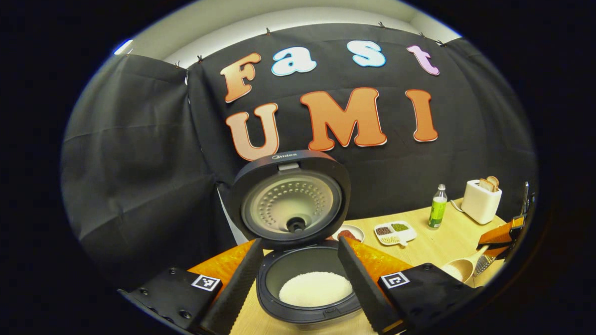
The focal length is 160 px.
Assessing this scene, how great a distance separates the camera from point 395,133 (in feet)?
1.952

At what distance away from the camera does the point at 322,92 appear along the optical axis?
626mm

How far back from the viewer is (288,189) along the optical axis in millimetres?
282

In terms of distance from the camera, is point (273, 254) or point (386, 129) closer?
point (273, 254)

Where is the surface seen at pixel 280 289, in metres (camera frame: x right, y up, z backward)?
(-0.038, -0.318, -0.261)

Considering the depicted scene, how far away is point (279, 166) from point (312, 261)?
0.290 metres

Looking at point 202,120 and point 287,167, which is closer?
point 287,167

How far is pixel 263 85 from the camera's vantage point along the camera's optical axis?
2.280 feet

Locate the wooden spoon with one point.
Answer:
[460,269]

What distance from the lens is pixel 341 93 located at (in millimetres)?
609

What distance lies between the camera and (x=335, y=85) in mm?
610

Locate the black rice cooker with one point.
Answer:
[306, 311]

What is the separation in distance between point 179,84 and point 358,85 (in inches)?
43.36

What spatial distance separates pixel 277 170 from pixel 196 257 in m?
0.835

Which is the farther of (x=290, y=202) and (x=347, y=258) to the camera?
(x=290, y=202)

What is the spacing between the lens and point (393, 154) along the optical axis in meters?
0.613

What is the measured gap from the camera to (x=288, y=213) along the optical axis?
12.50 inches

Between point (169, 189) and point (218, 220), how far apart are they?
0.425 metres

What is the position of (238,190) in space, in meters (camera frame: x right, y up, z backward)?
(-0.096, -0.042, -0.244)
